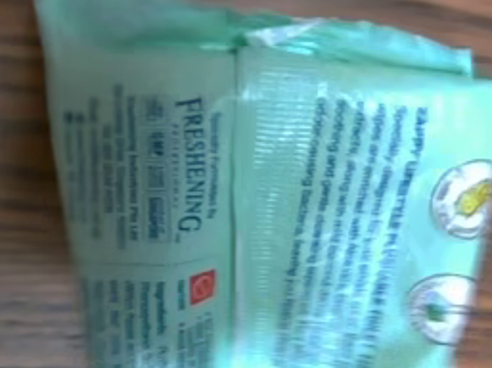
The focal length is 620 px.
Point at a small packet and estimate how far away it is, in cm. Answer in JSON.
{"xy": [278, 142], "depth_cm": 9.1}
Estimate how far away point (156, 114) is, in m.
0.086
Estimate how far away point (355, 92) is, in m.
0.090
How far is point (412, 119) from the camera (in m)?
0.094
